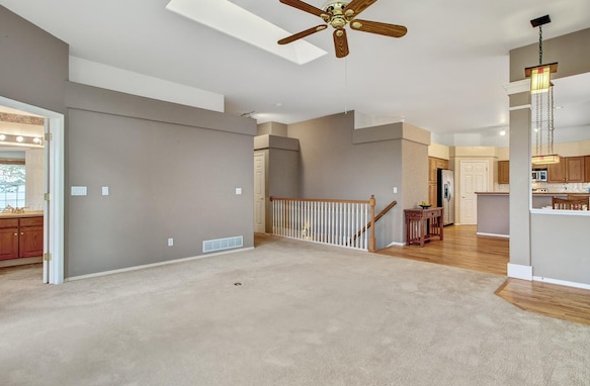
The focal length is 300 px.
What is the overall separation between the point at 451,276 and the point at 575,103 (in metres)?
5.62

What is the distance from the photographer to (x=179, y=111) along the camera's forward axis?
508 centimetres

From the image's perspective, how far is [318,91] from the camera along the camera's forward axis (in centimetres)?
591

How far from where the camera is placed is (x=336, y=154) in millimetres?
7720

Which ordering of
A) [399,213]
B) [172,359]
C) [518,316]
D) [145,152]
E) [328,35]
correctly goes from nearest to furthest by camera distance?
1. [172,359]
2. [518,316]
3. [328,35]
4. [145,152]
5. [399,213]

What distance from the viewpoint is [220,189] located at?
5.69 meters

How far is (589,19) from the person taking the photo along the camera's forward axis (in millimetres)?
3351

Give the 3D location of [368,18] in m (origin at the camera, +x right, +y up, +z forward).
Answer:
(0.86, 2.02, 3.48)

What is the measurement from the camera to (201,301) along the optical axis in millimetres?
3204

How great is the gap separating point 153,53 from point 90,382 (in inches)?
156

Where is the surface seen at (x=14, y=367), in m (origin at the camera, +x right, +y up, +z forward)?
(-1.87, -1.17, 2.05)

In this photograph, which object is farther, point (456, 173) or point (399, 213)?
point (456, 173)

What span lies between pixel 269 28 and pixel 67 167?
128 inches

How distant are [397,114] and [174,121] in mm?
5405

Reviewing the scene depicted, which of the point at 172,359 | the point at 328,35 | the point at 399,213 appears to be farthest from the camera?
the point at 399,213

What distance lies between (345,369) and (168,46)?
4262mm

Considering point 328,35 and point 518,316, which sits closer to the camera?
point 518,316

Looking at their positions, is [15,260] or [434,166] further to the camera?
[434,166]

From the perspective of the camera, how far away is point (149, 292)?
3.53 m

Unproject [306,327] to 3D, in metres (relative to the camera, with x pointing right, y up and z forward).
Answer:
(0.10, -1.15, 2.56)

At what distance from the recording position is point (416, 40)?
387 centimetres

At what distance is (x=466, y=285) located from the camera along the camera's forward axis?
3653 mm

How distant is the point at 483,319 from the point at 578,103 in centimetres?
666
